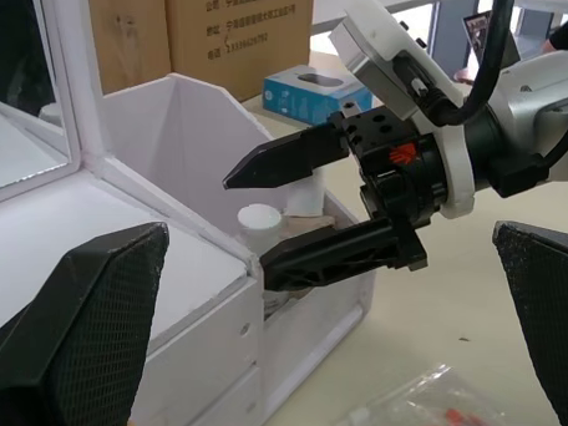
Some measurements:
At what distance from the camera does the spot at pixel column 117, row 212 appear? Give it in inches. 9.9 inches
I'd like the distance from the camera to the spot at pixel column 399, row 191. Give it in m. 0.224 metres
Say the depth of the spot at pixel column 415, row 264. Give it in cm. 23.2 centimetres
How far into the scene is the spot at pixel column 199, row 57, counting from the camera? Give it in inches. 23.5 inches
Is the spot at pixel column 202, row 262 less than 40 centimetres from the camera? yep
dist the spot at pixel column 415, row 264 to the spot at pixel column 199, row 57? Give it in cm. 45.6 centimetres
